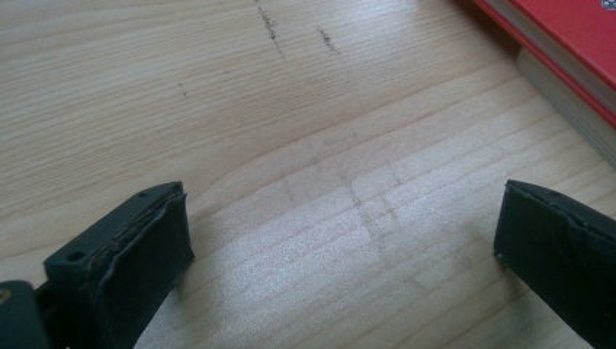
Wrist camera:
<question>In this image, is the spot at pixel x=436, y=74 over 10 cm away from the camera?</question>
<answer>Yes.</answer>
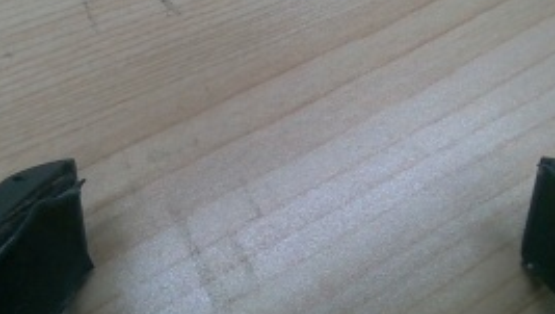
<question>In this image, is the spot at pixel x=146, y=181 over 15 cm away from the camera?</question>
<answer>No.</answer>
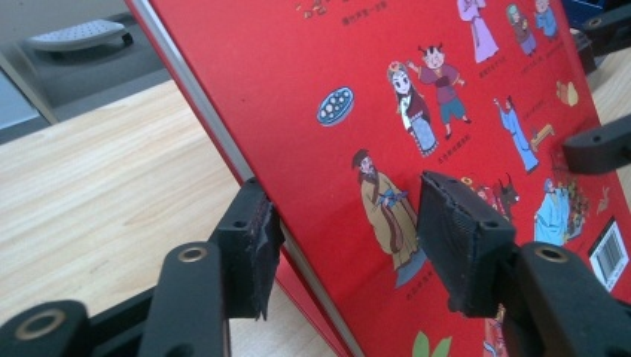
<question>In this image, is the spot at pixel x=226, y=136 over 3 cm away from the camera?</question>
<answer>Yes.</answer>
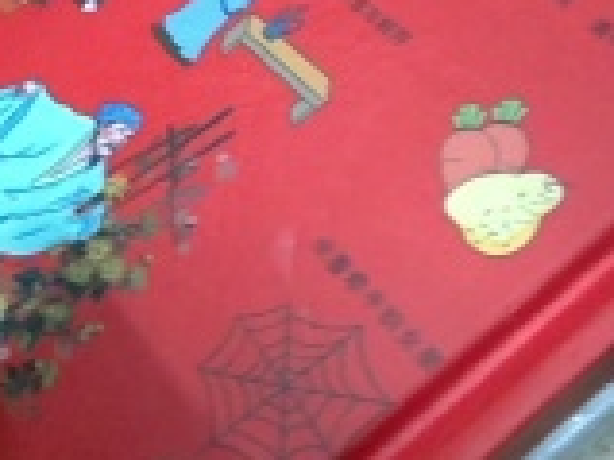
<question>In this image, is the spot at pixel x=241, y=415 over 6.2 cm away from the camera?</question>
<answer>Yes.</answer>
